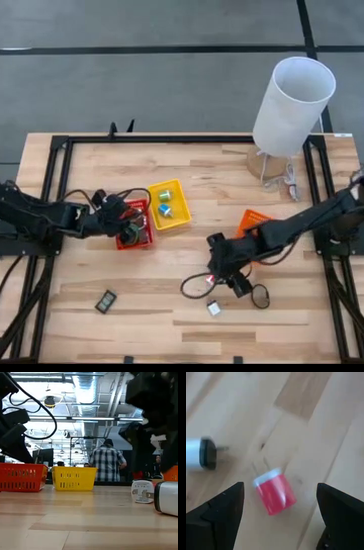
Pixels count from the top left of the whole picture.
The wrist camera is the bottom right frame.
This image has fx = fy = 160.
Question: How much jaw opening does the small red plug-in charger seen at <274, 493> require in centimeters?
Answer: 2.7 cm.

Question: distance the small red plug-in charger seen at <274, 493> and the white charger seen at <192, 453>
Measure in centimeters.
Answer: 8.2 cm.

